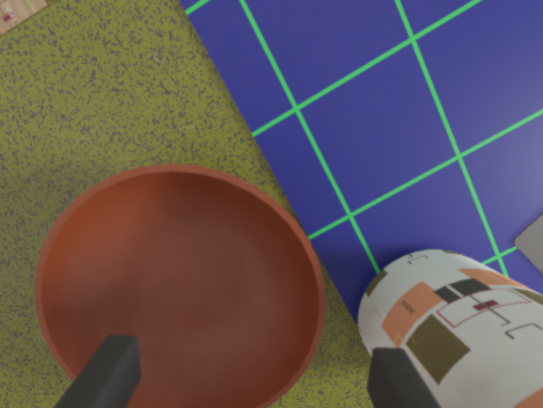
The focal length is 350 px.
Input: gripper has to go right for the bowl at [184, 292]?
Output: No.
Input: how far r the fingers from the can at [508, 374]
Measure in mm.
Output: 71 mm.
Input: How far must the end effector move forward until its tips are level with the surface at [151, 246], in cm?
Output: 8.0 cm.
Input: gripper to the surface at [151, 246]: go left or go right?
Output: Left.
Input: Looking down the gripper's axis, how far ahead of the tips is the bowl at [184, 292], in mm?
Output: 80 mm.
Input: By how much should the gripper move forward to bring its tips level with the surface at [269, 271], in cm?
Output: 7.8 cm.
